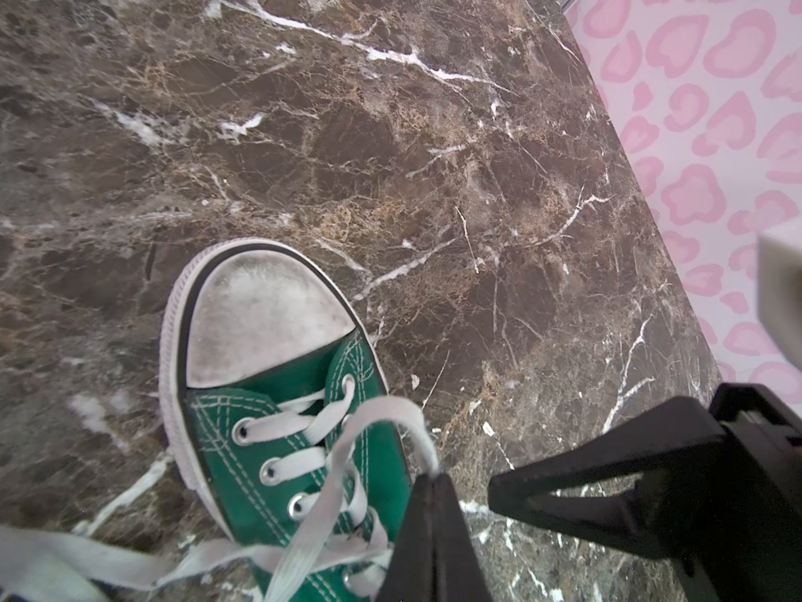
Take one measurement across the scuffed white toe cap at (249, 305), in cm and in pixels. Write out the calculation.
Actual size ≈ 4.5 cm
Edges: (230, 257), (275, 366)
Size in pixels = √((275 − 230)² + (366 − 257)²) = 118 px
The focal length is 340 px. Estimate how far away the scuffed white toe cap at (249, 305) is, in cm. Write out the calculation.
Depth = focal length × actual size / size in pixels = 340 × 4.5 / 118 = 13.0 cm
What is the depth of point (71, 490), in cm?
12.5
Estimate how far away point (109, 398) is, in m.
0.137
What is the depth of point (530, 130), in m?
0.383
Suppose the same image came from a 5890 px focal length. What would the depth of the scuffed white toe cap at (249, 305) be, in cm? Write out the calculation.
Depth = focal length × actual size / size in pixels = 5890 × 4.5 / 118 = 224.6 cm
